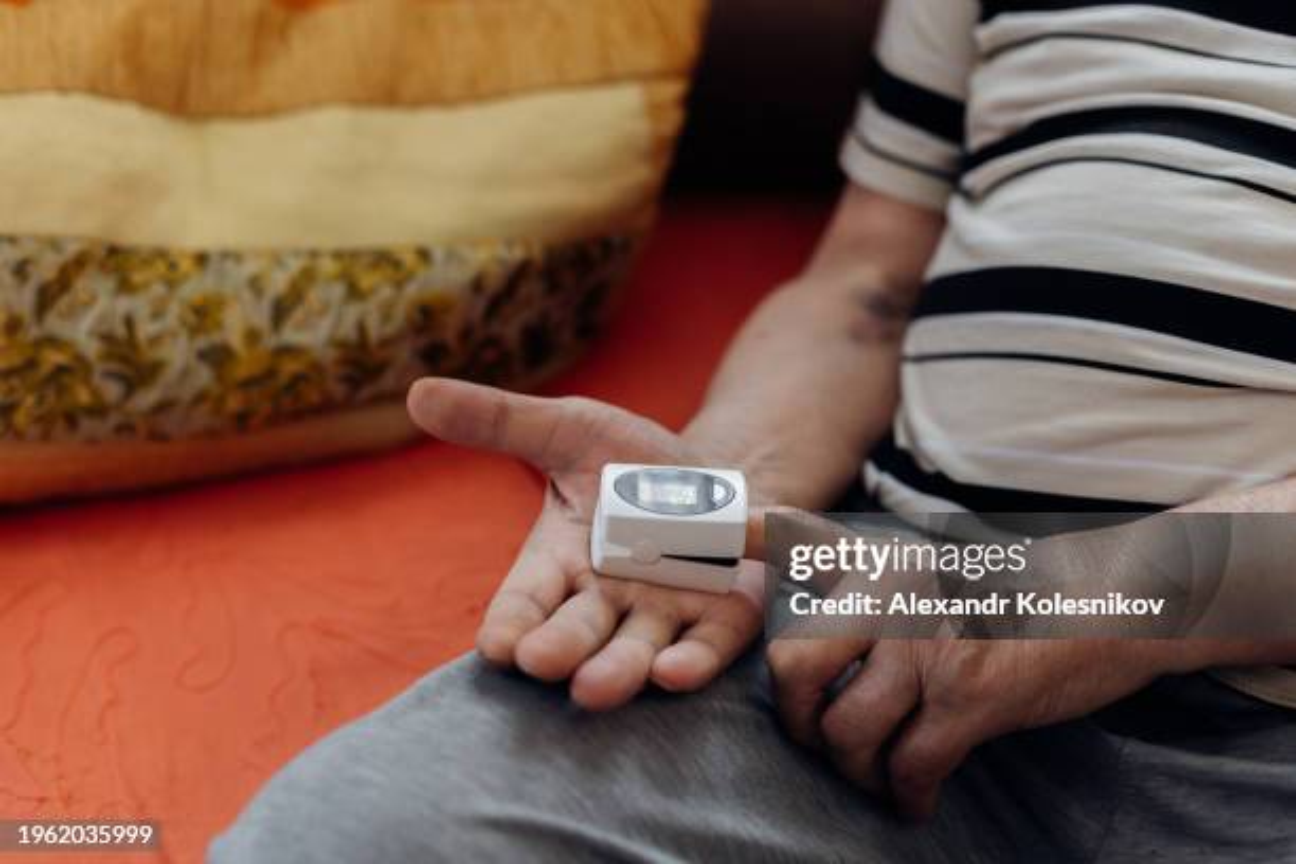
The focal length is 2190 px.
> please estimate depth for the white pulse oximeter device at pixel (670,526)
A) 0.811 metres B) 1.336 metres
A)
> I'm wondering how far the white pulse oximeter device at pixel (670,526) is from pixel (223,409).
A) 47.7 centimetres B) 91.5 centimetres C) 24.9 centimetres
C)
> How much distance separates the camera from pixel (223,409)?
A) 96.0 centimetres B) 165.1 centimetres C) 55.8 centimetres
A)
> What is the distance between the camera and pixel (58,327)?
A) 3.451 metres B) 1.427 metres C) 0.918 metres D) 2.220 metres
C)
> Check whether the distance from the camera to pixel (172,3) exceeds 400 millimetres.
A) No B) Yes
B)
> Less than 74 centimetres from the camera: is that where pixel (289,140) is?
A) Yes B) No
B)
